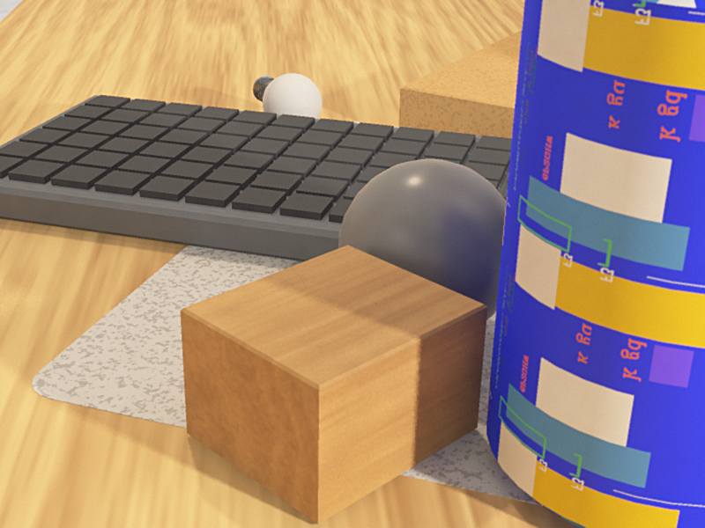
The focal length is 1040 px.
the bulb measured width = 0.8 inches
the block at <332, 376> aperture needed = 3.3 inches
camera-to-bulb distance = 19.7 inches
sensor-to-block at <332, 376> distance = 9.3 inches
